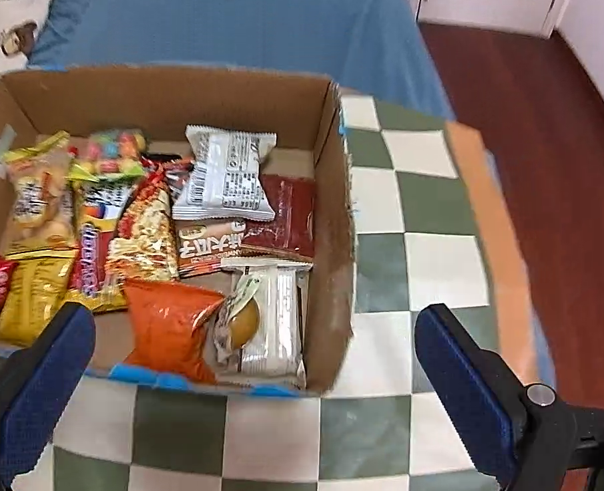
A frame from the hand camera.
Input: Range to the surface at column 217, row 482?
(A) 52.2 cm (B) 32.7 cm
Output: B
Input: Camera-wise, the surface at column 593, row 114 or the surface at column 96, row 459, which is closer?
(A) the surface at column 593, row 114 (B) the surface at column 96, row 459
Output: B
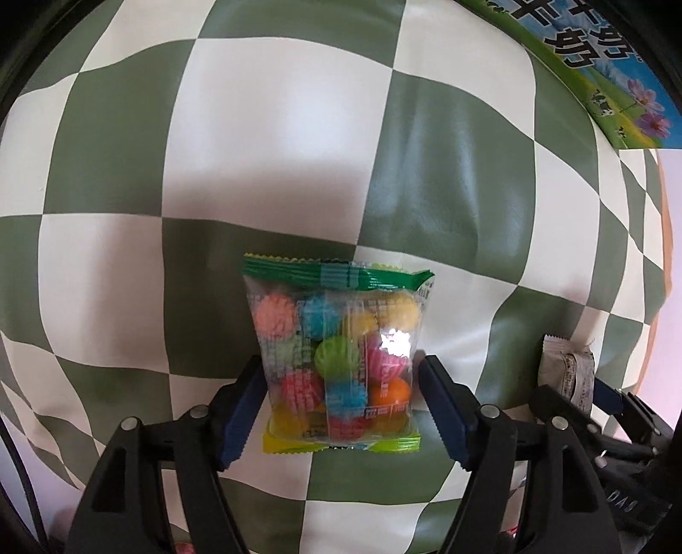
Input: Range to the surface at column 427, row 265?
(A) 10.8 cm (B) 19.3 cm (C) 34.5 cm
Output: A
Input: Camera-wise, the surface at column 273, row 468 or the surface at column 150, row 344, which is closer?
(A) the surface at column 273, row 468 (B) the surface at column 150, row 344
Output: B
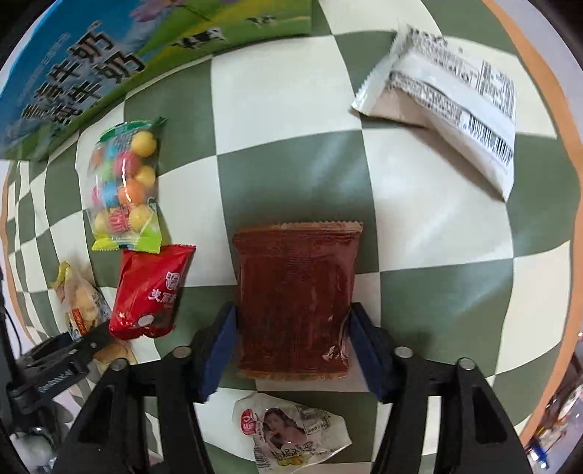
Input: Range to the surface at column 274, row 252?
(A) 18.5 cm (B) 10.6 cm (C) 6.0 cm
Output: B
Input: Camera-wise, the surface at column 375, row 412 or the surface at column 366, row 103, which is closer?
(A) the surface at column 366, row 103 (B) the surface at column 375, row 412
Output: A
